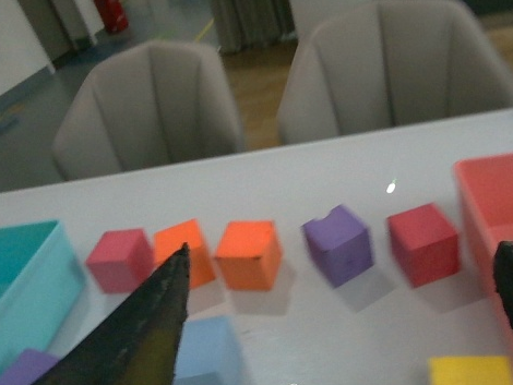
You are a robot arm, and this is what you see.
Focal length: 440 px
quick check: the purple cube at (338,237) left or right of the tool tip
right

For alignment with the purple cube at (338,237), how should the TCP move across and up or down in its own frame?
right: 4.9 cm, then down: 25.5 cm

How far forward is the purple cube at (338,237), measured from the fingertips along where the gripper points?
around 30.7 cm

